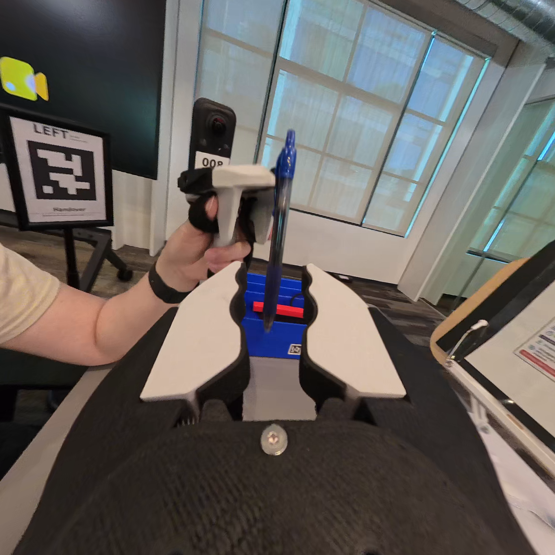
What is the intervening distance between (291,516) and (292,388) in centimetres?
43.5

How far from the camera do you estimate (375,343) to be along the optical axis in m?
0.08

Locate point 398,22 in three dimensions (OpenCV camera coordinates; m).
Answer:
(1.214, -2.556, 2.331)

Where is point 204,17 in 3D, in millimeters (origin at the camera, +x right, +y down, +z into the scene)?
(-665, -2382, 2131)

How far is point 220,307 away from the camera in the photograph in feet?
0.30

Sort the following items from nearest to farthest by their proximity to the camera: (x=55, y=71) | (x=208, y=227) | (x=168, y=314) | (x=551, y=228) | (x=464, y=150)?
1. (x=168, y=314)
2. (x=208, y=227)
3. (x=55, y=71)
4. (x=464, y=150)
5. (x=551, y=228)

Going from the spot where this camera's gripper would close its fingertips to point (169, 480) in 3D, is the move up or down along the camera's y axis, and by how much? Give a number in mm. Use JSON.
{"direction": "down", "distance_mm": 45}

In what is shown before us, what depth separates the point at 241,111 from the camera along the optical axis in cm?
247.3

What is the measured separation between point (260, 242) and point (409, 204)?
11.701 feet

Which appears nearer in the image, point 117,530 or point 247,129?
point 117,530

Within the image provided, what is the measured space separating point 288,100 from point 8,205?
3.08 meters

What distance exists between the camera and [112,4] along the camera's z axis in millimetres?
955

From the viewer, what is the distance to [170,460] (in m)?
0.05

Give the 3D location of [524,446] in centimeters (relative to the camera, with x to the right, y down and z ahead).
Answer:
(30.5, 20.9, 28.7)

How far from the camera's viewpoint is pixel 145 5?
3.186 feet

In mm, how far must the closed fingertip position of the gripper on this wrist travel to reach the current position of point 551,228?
5566

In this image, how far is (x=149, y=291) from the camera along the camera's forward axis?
1.073 feet

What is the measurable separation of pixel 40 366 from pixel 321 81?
3.15 m

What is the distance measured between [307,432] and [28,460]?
395 mm

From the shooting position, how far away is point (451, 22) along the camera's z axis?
2322mm

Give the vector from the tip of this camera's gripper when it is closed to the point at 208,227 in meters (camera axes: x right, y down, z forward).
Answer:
(-0.060, -0.038, 0.061)

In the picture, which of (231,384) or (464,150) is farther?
(464,150)

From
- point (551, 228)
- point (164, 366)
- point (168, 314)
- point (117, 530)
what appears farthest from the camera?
point (551, 228)

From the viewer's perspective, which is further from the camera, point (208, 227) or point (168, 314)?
point (208, 227)

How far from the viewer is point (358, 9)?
7.370ft

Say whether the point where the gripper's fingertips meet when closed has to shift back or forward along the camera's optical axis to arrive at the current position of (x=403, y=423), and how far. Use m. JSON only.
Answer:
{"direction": "back", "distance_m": 0.089}

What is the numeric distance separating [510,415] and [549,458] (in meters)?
0.05
